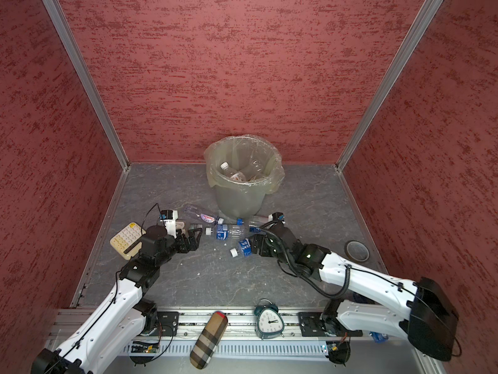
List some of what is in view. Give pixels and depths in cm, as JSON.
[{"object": "red cap clear bottle", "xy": [254, 169], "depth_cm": 96.5}, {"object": "clear plastic bin liner", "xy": [242, 159], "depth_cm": 101.4}, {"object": "grey mesh waste bin", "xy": [242, 170], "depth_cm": 103.0}]
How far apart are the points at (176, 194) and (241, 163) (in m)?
0.352
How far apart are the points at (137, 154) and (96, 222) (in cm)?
41.6
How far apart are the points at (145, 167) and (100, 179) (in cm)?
24.7
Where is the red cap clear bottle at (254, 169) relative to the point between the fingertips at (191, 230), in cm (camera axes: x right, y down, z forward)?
25.1, -23.0, 14.6
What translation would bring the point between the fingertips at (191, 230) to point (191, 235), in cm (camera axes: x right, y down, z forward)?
1.4, -0.2, -9.5
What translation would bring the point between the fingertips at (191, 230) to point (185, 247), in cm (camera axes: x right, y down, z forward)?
-0.3, 3.5, -10.4
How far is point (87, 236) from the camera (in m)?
0.952
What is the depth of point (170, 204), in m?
1.076
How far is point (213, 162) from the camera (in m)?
0.951
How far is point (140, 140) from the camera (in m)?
1.157
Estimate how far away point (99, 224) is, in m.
1.051
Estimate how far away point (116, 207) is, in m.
1.081
